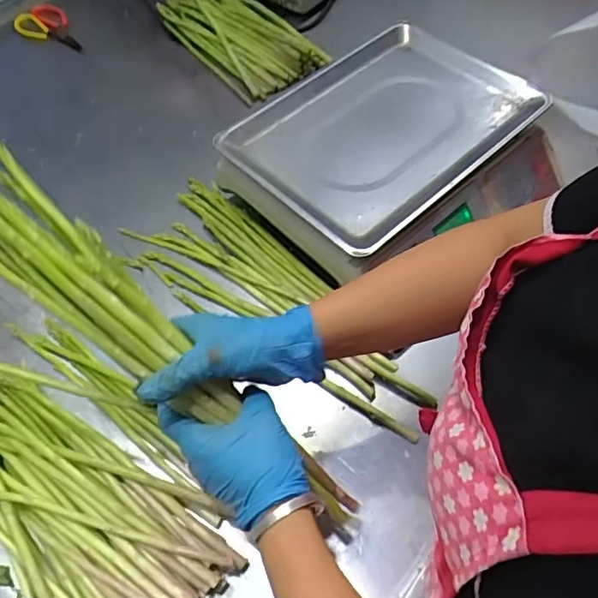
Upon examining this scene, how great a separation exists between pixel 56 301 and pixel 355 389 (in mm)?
315

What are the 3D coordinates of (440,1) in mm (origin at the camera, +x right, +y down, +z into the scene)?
(289, -606, 1094)

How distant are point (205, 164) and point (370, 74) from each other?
1.000 feet

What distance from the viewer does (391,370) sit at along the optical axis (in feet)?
1.834

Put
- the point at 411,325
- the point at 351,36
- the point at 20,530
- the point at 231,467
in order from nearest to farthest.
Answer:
1. the point at 231,467
2. the point at 411,325
3. the point at 20,530
4. the point at 351,36

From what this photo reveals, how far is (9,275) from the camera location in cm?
37.5

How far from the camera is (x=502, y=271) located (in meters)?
0.322

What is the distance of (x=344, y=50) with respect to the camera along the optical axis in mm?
993

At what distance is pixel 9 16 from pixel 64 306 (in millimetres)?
868

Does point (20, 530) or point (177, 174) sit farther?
point (177, 174)

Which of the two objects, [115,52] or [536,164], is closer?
[536,164]

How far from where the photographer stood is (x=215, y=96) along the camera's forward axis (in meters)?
0.841

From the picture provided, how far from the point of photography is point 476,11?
1134 mm

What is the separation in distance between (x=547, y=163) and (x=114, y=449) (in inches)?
23.08

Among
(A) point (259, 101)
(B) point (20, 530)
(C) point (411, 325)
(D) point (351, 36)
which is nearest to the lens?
(C) point (411, 325)

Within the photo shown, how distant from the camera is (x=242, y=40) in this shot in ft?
2.858

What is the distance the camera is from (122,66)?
0.837 m

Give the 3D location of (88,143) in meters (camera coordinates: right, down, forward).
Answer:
(-0.319, -0.235, 0.814)

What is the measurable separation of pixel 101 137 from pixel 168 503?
565mm

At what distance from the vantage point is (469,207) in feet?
2.005

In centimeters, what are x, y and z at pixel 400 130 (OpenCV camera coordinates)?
(11.8, -19.6, 62.6)

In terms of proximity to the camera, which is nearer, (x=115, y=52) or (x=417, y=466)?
(x=417, y=466)

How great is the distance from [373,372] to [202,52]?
2.119ft
